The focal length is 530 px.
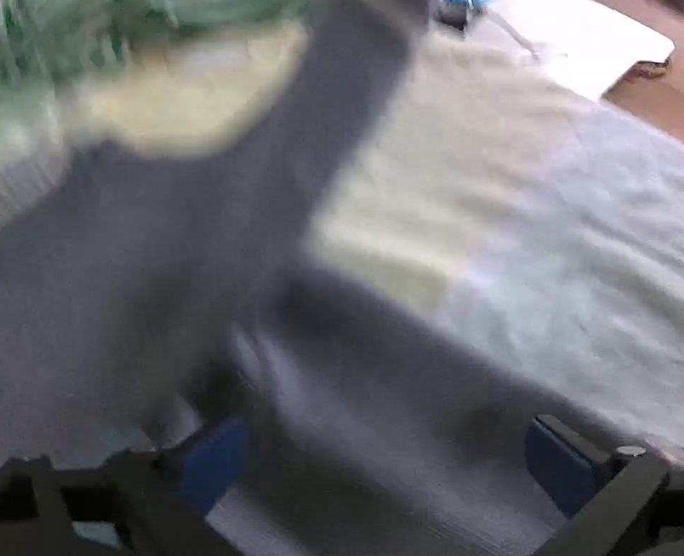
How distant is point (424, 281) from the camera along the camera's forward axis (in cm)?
26.0

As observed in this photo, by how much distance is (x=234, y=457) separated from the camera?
0.12m

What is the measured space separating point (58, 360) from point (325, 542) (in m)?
0.13

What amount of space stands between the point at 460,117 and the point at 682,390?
0.24 metres

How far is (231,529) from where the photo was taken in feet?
0.52

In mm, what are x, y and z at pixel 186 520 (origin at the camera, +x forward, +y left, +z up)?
(71, 24, -35)

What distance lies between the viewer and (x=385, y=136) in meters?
0.34

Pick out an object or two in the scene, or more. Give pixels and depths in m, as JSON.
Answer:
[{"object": "bed", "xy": [624, 248], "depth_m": 0.286}, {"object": "grey sweater", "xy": [104, 276], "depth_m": 0.222}]

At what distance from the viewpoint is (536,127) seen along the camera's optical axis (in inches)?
14.30

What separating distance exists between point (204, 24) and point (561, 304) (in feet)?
1.21

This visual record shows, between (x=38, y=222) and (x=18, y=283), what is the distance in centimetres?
4.4

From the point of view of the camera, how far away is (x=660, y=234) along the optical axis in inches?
11.67

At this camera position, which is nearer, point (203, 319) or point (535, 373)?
point (203, 319)

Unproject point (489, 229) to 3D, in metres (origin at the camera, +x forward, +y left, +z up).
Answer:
(0.289, -0.082, 0.028)

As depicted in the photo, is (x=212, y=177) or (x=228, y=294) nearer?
(x=228, y=294)

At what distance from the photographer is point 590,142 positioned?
359 mm

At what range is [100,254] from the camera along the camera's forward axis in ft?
0.77
